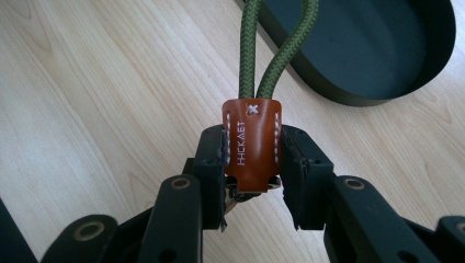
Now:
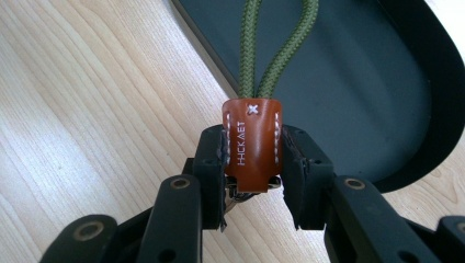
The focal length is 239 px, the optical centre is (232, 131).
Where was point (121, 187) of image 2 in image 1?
[168, 102]
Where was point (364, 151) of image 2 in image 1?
[371, 78]
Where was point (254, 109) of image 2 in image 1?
moved
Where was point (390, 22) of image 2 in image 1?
out of view
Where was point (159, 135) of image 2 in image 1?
[201, 61]
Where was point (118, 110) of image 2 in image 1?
[167, 40]
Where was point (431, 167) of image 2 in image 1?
[427, 80]
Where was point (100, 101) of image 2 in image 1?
[152, 33]
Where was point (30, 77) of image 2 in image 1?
[94, 13]
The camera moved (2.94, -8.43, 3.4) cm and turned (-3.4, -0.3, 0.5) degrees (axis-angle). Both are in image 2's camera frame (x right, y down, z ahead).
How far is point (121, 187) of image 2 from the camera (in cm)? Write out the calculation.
In image 1: (168, 102)
Lens distortion: small
Without the rotation = (168, 102) rotated by (3.4, 0.3, -0.5) degrees = (168, 88)
Parallax in y = 88 - 187 = -99 px
Pixels from centre = 88 - 131 = -43 px
Depth = (focal length · move down - pixels from centre · move ahead) / parallax = (239 · (-8.43) - (-43) · 3.4) / (-99) = (-2014.77 - (-146.2)) / (-99) = -1868.57 / (-99) = 18.9 cm
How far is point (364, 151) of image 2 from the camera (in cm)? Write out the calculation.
In image 1: (371, 78)
Lens distortion: small
Without the rotation = (371, 78) rotated by (3.4, 0.3, -0.5) degrees = (374, 61)
Parallax in y = 61 - 151 = -90 px
Pixels from centre = 61 - 131 = -70 px
Depth = (focal length · move down - pixels from centre · move ahead) / parallax = (239 · (-8.43) - (-70) · 3.4) / (-90) = (-2014.77 - (-238)) / (-90) = -1776.77 / (-90) = 19.7 cm
